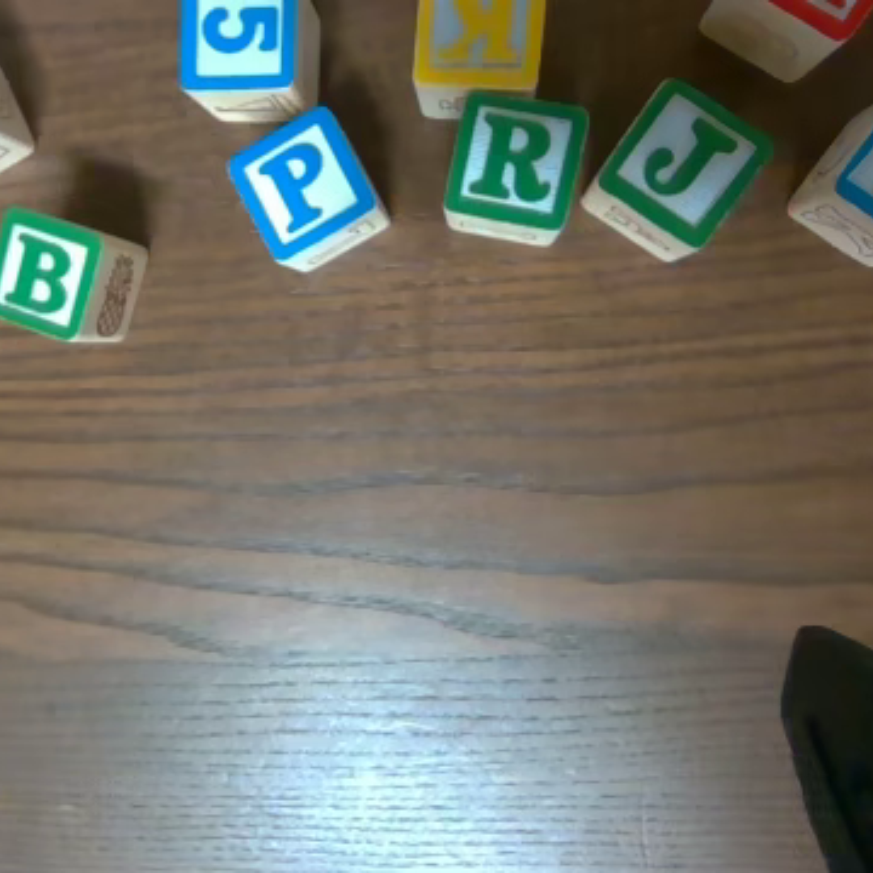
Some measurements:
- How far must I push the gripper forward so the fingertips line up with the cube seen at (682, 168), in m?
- 0.121 meters
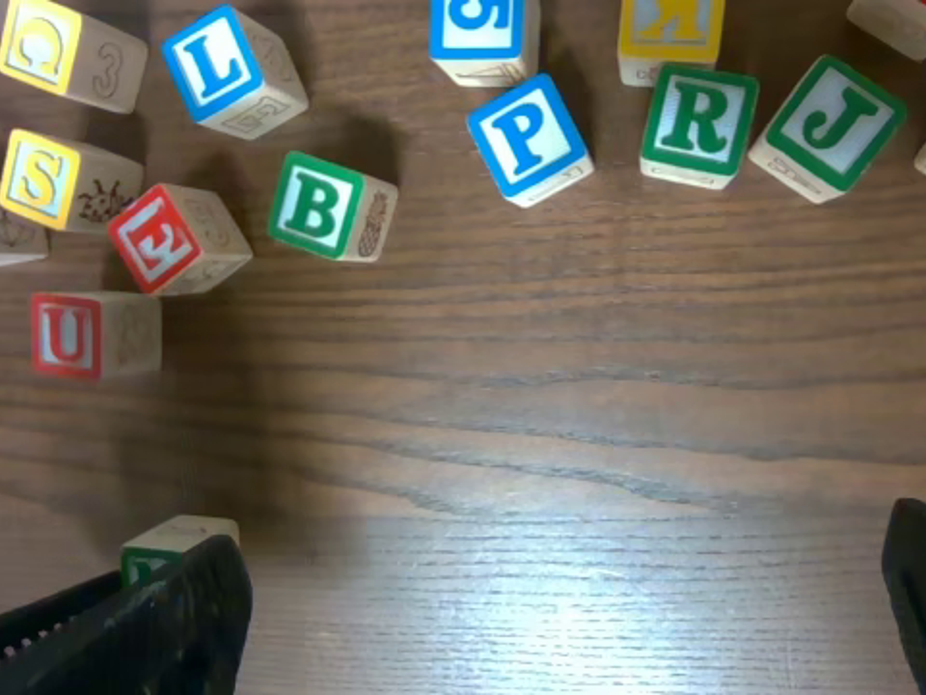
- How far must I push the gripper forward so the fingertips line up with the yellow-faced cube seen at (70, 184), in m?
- 0.155 meters
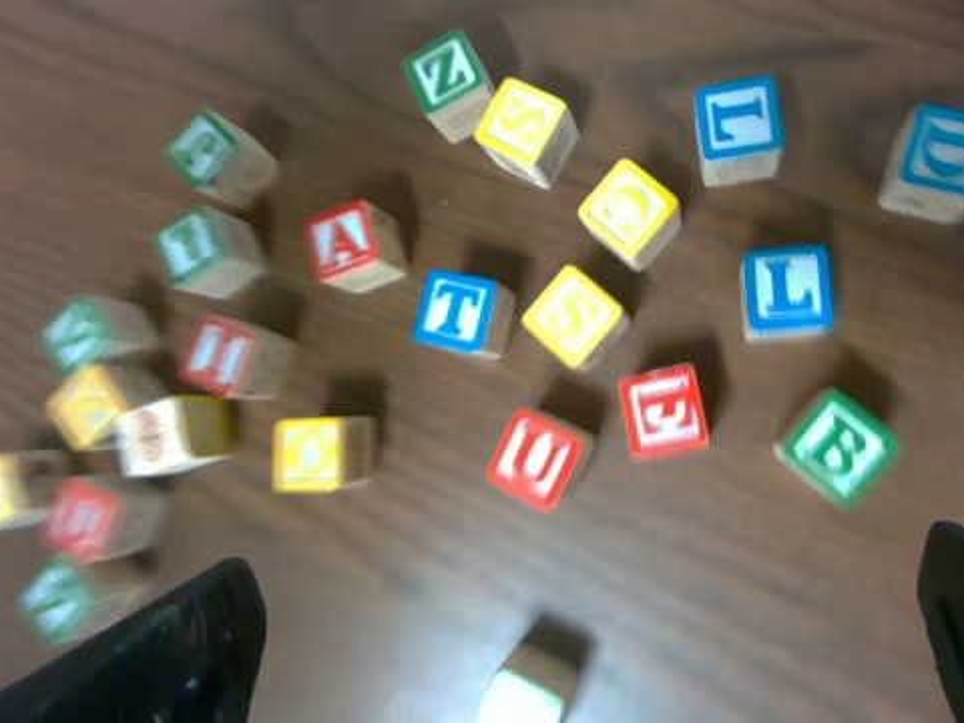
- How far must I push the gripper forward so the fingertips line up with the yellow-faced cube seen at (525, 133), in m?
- 0.208 meters
